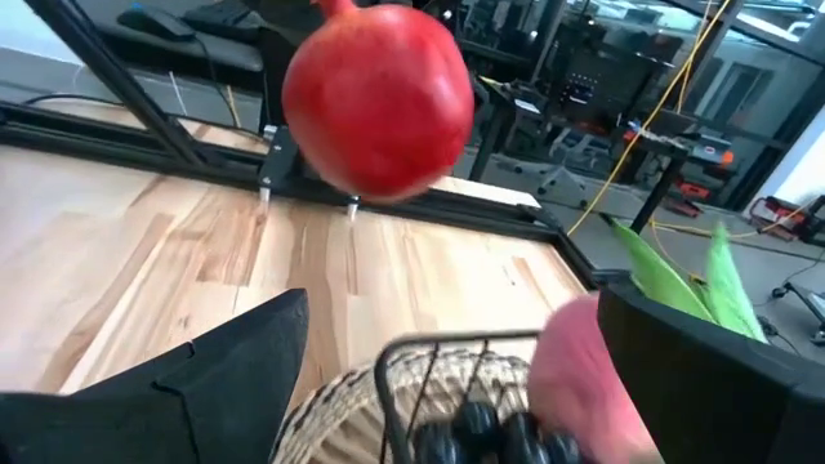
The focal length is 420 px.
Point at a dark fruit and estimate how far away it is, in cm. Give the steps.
Position in the image: (477, 427)
Edges: (454, 427), (500, 427)
Size in pixels = 500 - 454 = 46 px
True size ~ 1.8 cm
Distance from the camera = focal length * true size / size in pixels = 420 * 1.8 / 46 = 16.4 cm
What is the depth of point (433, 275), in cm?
45.8
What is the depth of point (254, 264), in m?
0.39
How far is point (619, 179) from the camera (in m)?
3.73
